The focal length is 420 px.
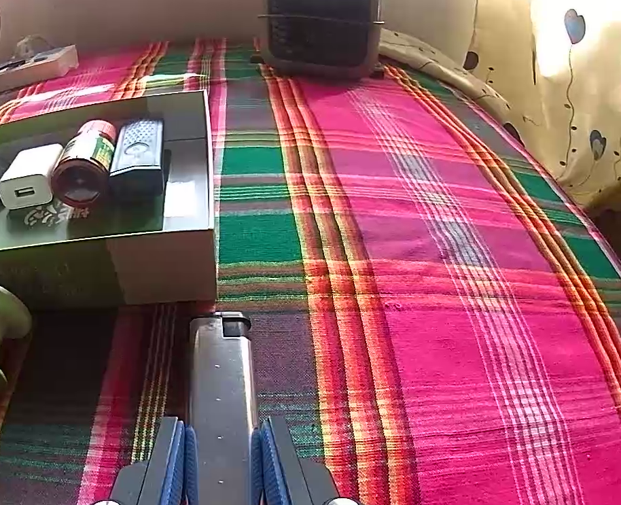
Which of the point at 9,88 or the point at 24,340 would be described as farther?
the point at 9,88

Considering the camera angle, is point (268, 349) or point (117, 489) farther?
point (268, 349)

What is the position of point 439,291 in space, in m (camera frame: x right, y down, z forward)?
(0.057, 0.015, 0.179)

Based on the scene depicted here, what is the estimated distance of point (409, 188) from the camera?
0.242m

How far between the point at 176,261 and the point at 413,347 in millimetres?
94

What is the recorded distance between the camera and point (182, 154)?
0.241 m

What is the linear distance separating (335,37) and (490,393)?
1.106 ft

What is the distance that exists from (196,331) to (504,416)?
0.382 ft

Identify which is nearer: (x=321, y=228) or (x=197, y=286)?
(x=197, y=286)

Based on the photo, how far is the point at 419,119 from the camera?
33.5cm

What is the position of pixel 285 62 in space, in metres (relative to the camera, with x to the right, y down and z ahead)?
(-0.016, -0.187, 0.381)

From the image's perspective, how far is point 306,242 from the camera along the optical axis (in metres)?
0.191

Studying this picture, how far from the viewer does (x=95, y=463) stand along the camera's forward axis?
0.339 ft

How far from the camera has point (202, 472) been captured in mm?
96

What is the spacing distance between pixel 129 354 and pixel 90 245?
0.138 ft

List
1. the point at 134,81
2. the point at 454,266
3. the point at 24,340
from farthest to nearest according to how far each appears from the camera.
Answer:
1. the point at 134,81
2. the point at 454,266
3. the point at 24,340

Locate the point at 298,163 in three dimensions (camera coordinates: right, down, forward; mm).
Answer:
(-6, -53, 248)

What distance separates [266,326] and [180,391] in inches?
1.61

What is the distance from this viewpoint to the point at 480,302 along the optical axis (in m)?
0.178

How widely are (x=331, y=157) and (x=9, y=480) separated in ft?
0.780

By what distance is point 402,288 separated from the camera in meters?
0.177

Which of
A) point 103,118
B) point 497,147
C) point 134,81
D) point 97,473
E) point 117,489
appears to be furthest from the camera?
point 134,81

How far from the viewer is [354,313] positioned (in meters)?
0.163
